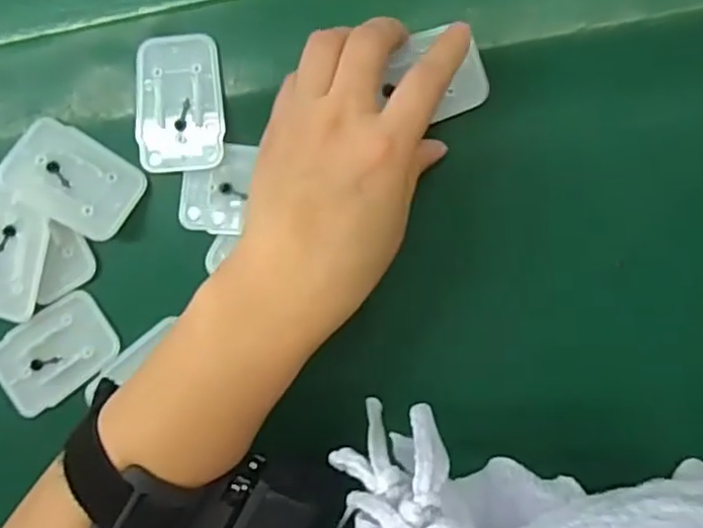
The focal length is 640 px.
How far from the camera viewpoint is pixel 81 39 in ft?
1.05

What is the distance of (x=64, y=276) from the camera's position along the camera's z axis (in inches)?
13.58

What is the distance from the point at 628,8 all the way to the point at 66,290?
32.0cm

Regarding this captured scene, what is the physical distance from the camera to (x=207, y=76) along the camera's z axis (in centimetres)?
31.8

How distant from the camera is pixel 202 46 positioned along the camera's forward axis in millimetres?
316

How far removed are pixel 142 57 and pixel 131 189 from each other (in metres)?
0.07

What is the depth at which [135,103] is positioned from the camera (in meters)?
0.33

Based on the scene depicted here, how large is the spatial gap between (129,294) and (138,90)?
107mm

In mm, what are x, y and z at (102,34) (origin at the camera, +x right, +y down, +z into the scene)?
(-128, -118, 318)

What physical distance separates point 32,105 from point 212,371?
0.18m

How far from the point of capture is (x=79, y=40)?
1.050 ft

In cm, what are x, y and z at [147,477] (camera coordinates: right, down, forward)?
(-7.7, 7.9, 25.3)

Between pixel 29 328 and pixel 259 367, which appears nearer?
pixel 259 367

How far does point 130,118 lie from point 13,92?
0.06 meters

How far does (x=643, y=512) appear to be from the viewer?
21.8 cm

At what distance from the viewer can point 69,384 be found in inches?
14.00

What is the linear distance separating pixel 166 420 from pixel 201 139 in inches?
5.60

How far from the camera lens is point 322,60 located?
26.0cm

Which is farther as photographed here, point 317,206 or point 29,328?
point 29,328

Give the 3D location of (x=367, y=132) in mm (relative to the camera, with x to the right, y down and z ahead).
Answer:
(6, -52, 246)
